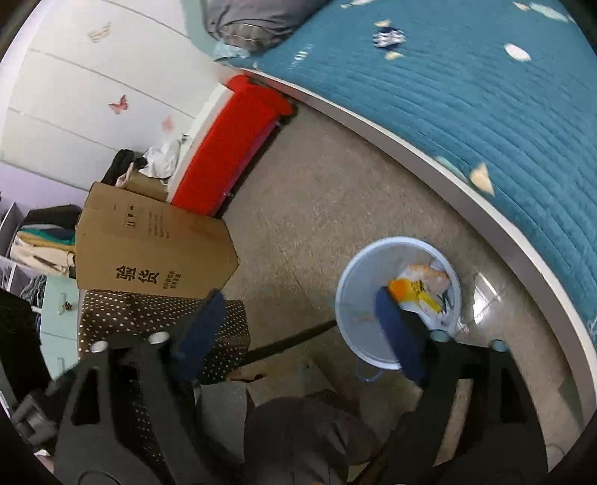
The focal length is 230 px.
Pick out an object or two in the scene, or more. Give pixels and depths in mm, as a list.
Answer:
- cardboard box (149, 246): 852 mm
- bin (355, 310): 486 mm
- trash (422, 287): 539 mm

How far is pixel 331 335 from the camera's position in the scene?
724mm

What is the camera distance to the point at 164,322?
0.289 meters

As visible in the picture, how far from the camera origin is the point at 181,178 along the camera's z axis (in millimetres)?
1106

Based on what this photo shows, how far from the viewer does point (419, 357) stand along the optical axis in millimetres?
63

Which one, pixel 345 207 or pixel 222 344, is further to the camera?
pixel 345 207

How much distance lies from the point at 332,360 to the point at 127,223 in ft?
3.240

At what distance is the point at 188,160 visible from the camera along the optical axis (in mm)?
1074

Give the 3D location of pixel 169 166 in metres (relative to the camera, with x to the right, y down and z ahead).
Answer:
(-0.727, -0.358, 1.109)

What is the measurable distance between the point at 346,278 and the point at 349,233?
34.4cm

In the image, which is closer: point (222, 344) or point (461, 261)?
point (222, 344)

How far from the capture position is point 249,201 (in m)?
1.243

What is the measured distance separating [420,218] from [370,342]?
39.8cm

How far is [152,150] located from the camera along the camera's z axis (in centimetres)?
108.2

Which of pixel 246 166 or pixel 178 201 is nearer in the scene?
pixel 178 201

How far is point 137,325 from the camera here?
239 millimetres

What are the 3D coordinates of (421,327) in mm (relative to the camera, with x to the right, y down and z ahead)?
(48, 38, 76)

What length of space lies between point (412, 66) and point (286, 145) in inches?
36.74
